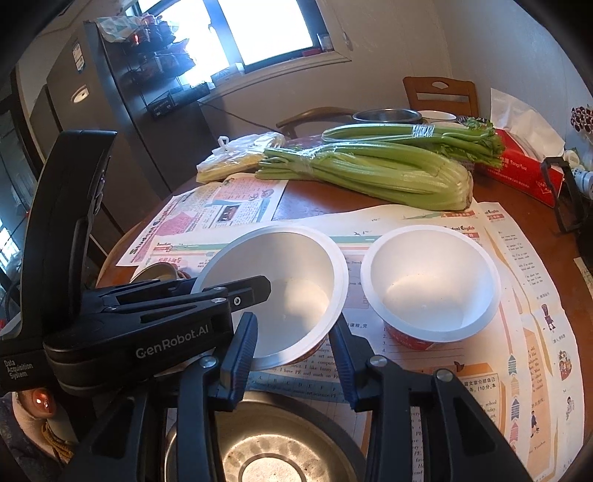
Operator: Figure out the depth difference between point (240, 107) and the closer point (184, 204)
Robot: 62.6cm.
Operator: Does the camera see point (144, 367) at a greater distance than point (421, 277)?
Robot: No.
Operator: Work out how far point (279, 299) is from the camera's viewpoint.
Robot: 17.8cm.
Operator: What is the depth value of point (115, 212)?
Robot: 94.1cm.
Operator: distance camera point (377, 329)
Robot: 17.3cm.
